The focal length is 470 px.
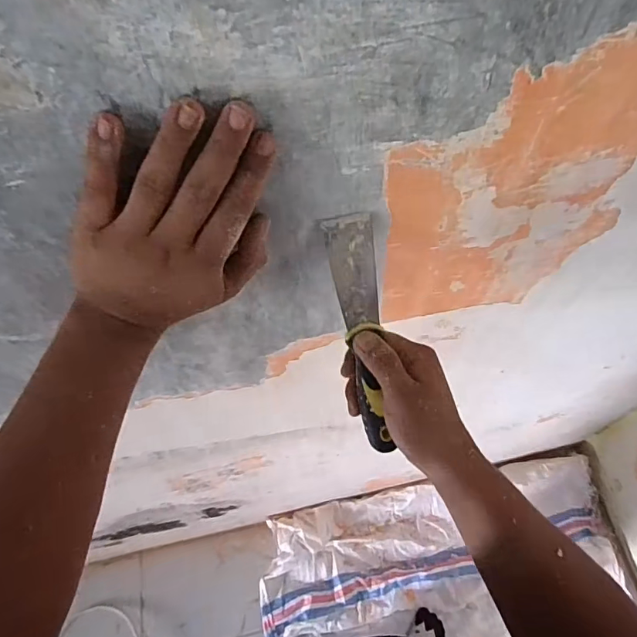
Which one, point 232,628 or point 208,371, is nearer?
point 208,371

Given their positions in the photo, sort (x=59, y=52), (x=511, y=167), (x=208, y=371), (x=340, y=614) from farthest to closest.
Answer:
(x=340, y=614) → (x=208, y=371) → (x=511, y=167) → (x=59, y=52)

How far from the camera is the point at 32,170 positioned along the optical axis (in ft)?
0.90

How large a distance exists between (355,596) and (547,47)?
137.3 centimetres

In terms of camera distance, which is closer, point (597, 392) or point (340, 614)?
point (597, 392)

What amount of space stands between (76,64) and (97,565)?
1514 mm

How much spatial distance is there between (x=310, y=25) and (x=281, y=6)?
16 mm

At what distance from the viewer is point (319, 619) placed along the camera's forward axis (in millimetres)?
1248

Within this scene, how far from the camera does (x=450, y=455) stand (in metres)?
0.36

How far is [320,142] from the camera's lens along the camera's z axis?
0.950 ft

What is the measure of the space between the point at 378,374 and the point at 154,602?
129.5 cm

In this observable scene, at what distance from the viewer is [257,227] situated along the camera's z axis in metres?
0.33

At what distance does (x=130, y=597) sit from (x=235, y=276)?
132.9 cm

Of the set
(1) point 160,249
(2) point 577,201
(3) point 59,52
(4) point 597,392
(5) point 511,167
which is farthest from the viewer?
(4) point 597,392

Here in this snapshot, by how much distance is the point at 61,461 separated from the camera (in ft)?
1.03

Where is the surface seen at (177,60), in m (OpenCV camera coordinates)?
(-0.065, -0.122, 0.236)

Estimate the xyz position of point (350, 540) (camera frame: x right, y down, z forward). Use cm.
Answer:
(9.4, 63.6, 133.5)

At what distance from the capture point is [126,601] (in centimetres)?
130.7

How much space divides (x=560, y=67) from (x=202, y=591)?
145.9 centimetres

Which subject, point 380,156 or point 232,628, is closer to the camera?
point 380,156

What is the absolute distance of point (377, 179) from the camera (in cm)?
32.5

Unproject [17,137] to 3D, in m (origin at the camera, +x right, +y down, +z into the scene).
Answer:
(-0.150, -0.091, 0.257)

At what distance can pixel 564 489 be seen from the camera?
134.7 cm
